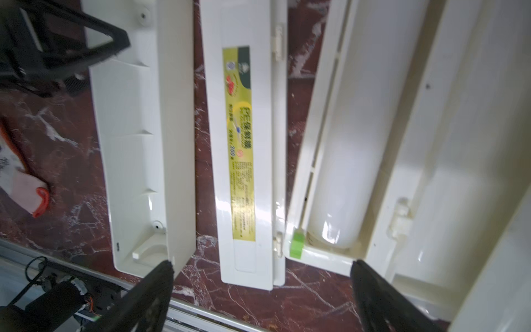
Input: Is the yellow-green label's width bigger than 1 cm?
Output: yes
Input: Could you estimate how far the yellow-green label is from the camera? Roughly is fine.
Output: Somewhere near 19 cm.
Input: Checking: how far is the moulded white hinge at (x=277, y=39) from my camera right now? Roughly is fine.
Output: 19 cm, roughly.
